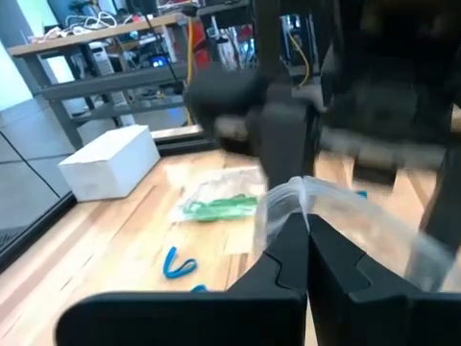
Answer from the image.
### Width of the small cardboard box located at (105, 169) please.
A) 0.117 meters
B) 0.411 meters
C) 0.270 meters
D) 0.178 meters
D)

